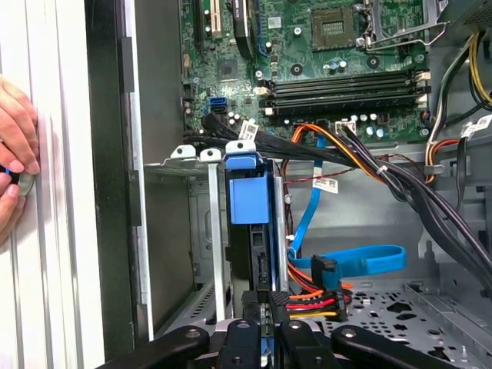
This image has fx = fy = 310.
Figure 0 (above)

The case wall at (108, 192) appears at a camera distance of 16.8 centimetres.
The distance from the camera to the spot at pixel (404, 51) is 29.0 centimetres.
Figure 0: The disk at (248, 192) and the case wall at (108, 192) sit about 7.8 centimetres from each other.
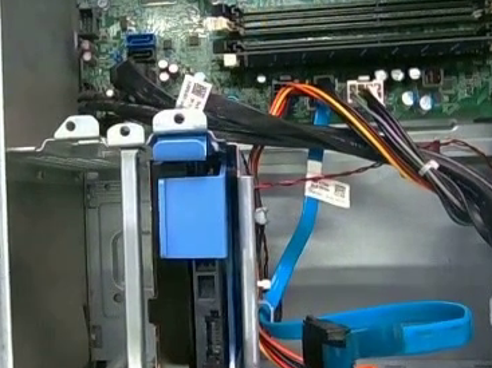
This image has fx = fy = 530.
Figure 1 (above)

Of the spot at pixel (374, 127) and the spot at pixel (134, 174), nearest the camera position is the spot at pixel (134, 174).
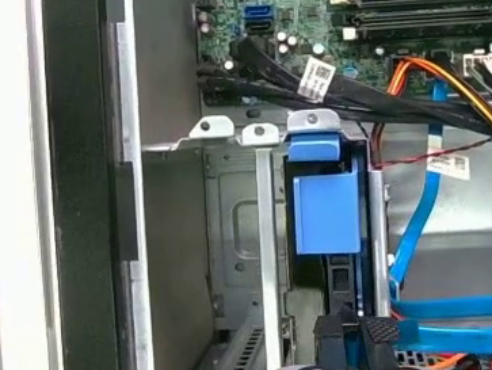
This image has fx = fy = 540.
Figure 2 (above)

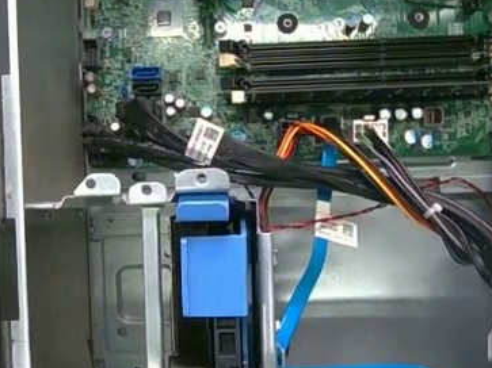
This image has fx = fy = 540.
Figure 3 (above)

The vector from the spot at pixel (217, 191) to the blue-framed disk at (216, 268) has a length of 2.5 centimetres.
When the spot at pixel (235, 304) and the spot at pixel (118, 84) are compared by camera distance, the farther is the spot at pixel (118, 84).
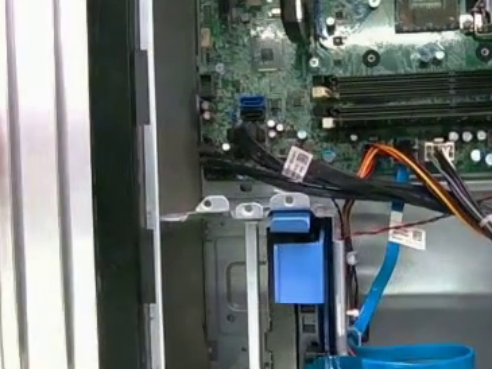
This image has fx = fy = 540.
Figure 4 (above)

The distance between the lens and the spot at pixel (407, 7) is 35.6 centimetres.
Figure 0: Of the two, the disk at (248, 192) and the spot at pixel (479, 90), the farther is the spot at pixel (479, 90).
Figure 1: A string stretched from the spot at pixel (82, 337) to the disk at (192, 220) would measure 16.9 centimetres.
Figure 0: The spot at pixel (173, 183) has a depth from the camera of 28.7 centimetres.
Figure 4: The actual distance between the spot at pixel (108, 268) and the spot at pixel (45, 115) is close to 24.1 centimetres.
